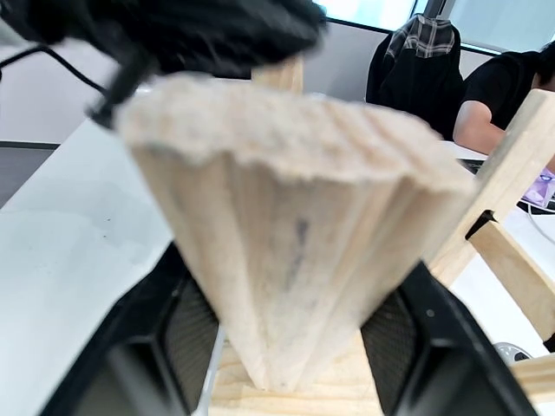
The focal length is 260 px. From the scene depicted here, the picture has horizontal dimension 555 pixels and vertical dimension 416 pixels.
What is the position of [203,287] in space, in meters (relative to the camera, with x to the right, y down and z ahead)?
(-0.018, 0.015, 0.061)

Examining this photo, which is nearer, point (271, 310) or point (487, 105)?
point (271, 310)

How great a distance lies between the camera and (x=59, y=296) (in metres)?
0.24

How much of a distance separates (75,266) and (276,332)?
27.9cm

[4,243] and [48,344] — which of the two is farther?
[4,243]

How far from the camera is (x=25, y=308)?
0.23 meters

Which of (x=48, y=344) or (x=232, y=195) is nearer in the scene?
(x=232, y=195)

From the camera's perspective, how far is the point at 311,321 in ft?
0.22

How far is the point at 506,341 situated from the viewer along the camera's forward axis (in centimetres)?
24.4

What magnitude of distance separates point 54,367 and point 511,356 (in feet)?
1.24

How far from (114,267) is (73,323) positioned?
0.198 feet

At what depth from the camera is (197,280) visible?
6.0 centimetres

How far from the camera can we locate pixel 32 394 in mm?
180

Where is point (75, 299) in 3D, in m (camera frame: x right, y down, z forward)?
(-0.185, 0.071, 0.236)

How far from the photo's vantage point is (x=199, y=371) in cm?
6.7

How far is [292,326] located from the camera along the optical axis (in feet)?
0.23

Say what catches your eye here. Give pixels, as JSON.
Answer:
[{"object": "clamped leg", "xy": [295, 242]}]

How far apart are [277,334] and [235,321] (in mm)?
12
